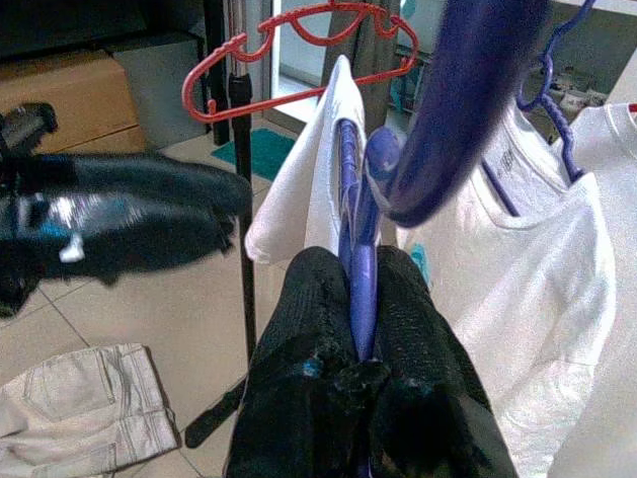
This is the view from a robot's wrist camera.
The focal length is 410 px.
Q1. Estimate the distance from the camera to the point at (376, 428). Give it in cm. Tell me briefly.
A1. Depth: 6.1 cm.

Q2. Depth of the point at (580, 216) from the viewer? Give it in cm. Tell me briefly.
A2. About 27.7 cm.

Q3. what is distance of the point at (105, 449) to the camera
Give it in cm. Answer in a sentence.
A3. It's about 82.8 cm away.

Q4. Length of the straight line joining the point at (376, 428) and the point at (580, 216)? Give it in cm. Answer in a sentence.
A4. That's roughly 27.8 cm.

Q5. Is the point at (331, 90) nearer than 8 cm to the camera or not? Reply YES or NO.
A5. NO

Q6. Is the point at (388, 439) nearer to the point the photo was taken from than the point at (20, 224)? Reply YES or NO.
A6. YES

